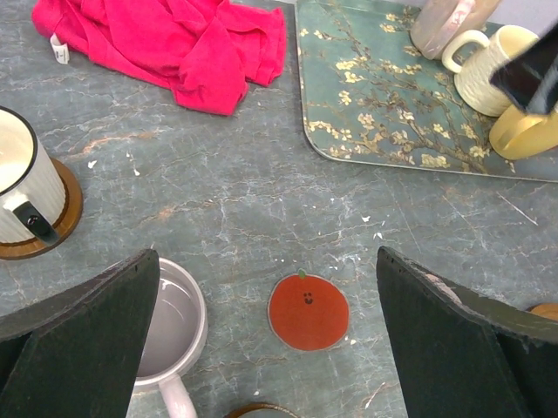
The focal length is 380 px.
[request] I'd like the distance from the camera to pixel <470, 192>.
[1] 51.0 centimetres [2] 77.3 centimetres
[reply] [1] 51.0 centimetres
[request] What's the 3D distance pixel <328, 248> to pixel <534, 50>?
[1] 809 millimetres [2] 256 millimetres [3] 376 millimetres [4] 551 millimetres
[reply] [2] 256 millimetres
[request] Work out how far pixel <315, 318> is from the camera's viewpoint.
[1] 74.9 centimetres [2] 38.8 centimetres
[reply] [2] 38.8 centimetres
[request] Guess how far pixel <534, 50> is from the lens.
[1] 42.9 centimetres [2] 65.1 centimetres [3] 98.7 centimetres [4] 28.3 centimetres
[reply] [4] 28.3 centimetres
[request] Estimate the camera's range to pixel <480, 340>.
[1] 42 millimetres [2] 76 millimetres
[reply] [2] 76 millimetres
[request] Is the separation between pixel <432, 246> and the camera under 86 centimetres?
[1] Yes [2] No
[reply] [1] Yes
